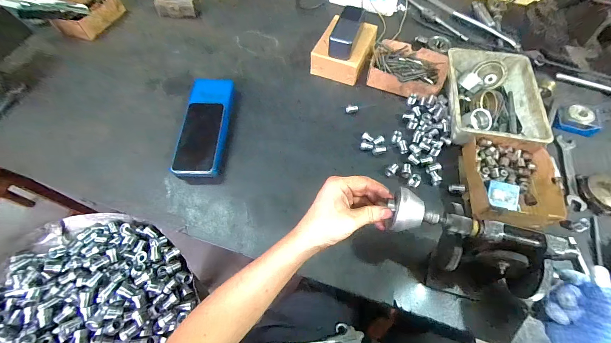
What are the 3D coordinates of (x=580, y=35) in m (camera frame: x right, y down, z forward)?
(0.701, -0.348, 0.681)

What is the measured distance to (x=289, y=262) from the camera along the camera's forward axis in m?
0.303

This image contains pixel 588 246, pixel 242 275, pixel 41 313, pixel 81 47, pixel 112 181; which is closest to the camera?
pixel 242 275

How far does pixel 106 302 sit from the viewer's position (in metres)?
0.411

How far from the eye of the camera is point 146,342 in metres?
0.407

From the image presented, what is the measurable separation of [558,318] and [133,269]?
2.050 ft

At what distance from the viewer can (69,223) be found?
50.3 centimetres

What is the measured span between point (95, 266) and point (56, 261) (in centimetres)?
8.8

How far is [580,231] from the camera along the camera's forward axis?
47.1 cm

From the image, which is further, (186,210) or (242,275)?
(186,210)

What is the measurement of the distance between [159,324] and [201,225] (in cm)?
16.1

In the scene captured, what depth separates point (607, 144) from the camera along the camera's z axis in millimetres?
576

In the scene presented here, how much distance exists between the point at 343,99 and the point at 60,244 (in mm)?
634

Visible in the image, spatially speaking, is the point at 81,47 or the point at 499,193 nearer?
the point at 499,193

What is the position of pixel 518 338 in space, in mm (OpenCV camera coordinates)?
(325, 254, 407)

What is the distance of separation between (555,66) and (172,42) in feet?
3.352

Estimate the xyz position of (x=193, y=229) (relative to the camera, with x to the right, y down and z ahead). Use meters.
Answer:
(-0.200, 0.103, 0.478)

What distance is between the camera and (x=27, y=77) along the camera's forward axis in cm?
65.3

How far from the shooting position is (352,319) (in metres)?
0.555

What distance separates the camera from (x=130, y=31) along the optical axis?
79.6 cm

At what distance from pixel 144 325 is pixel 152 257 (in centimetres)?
11.0

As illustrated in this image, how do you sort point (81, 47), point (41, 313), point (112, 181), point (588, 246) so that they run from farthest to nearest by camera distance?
point (81, 47) > point (112, 181) > point (588, 246) > point (41, 313)

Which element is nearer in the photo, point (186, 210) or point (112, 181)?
point (186, 210)
